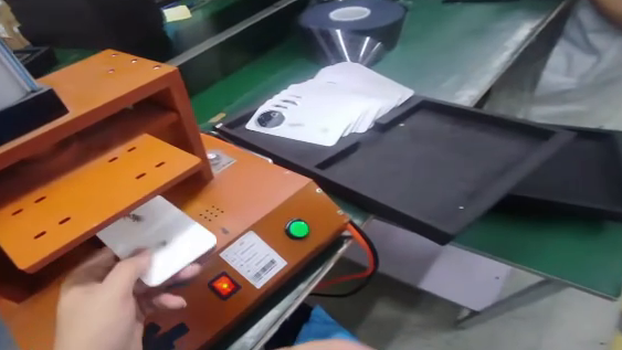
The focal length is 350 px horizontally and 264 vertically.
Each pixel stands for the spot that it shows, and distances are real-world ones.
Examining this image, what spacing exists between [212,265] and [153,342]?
10.9 cm

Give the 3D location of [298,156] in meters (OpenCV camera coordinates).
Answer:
(-0.024, -0.038, 0.575)

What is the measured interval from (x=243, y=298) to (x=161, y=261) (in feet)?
0.458

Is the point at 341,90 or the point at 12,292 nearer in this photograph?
the point at 12,292

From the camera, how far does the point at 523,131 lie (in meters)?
0.658

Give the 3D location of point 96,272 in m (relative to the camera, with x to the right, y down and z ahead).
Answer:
(-0.164, 0.101, 0.238)

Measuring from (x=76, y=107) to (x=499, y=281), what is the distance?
1.279m

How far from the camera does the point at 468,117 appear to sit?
0.694 meters

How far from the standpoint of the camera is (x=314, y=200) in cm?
43.8

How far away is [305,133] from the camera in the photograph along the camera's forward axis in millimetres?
652

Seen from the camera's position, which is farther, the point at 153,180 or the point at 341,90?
the point at 341,90

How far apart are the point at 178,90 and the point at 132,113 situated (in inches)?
2.35

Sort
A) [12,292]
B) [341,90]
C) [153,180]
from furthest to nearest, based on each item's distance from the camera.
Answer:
[341,90] → [12,292] → [153,180]

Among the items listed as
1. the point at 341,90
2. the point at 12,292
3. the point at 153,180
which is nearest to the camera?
the point at 153,180

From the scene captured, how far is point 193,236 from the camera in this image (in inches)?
11.07

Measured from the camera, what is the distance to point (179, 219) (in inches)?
11.52

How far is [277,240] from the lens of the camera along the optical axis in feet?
1.297

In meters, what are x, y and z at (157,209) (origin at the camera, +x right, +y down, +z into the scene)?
(-0.136, 0.041, 0.296)

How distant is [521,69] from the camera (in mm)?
1286

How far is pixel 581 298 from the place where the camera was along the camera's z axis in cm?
132.0

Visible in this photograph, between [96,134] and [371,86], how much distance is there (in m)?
0.548

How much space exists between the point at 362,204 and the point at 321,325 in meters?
0.300
